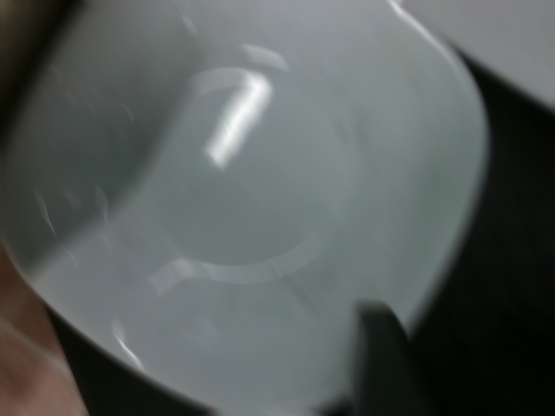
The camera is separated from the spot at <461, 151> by 6 inches.
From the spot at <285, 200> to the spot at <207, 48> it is 2 inches.
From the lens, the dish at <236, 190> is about 6 inches away.
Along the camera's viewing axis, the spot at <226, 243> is 6 inches out.
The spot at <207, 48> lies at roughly 6 inches from the camera.
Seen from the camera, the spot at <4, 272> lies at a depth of 7 inches.
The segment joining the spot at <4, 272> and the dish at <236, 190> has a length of 3 inches.
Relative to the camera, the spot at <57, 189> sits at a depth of 6 inches.
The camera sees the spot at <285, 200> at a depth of 6 inches.
